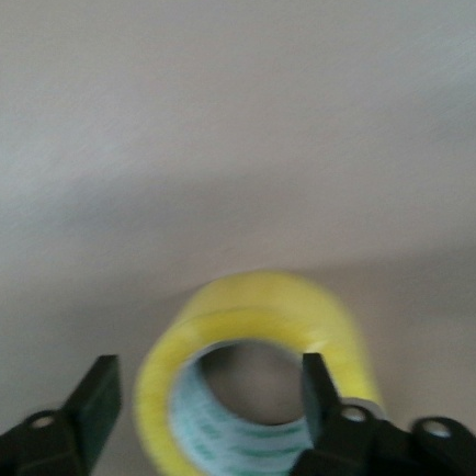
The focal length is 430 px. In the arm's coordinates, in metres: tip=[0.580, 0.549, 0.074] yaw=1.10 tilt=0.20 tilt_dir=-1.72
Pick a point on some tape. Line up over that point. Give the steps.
Tape: at (191, 437)
Going straight down, the gripper lands at: (218, 352)
Offset right in the image ≈ -0.018 m
Offset up in the image ≈ -0.054 m
Image right, in the arm's axes = (cos(yaw), sin(yaw)) = (cos(1.10), sin(1.10)) = (0.454, 0.891)
Image up, in the arm's axes = (-sin(yaw), cos(yaw)) = (-0.891, 0.454)
Move = offset right × image right + offset up × image up = -0.018 × (0.454, 0.891) + (-0.054) × (-0.891, 0.454) = (0.040, -0.041) m
New position = tip + move = (0.580, 0.549) + (0.040, -0.041) = (0.620, 0.508) m
Length of the move = √(0.040² + (-0.041)²) = 0.057 m
Lined up before the move (within 0.02 m)? 0.057 ≥ 0.02, so no
